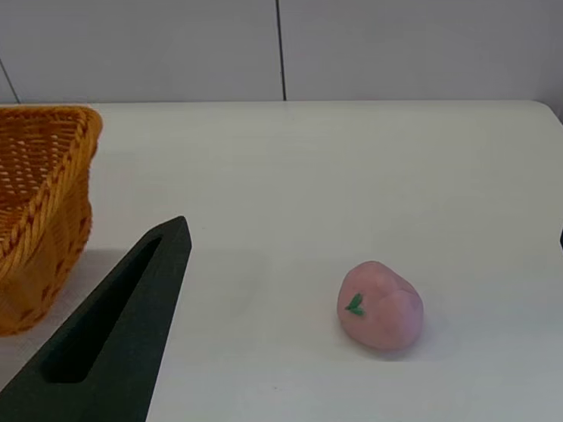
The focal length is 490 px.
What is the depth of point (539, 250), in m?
0.438
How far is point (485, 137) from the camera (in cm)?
61.2
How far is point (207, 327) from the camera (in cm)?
37.8
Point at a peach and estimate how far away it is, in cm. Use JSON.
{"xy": [381, 306], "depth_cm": 33.2}
